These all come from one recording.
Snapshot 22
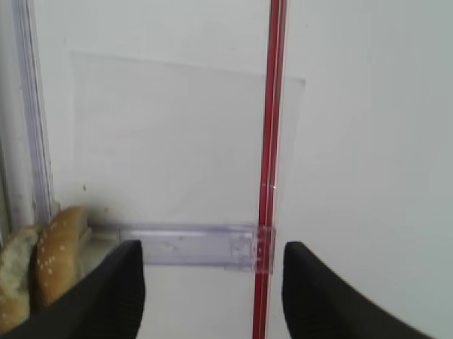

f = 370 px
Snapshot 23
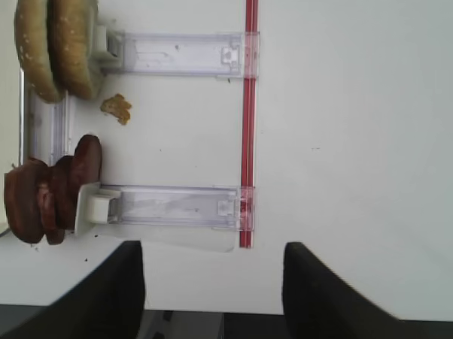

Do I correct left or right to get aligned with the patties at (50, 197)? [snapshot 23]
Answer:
left
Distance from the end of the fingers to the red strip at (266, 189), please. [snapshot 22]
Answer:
6.1 inches
